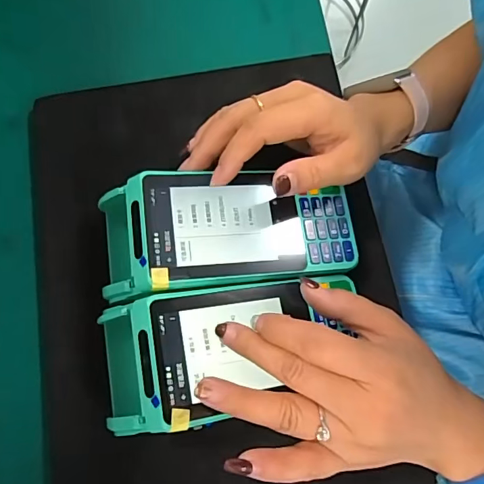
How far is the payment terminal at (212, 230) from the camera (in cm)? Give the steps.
Opposite edges: (106, 240), (349, 208)
Real size ≈ 16.6 cm
Apparent size = √((349 - 106)² + (240 - 208)²) = 245 px
Focal length ≈ 440 px
Depth = focal length × real size / apparent size = 440 × 16.6 / 245 = 29.8 cm
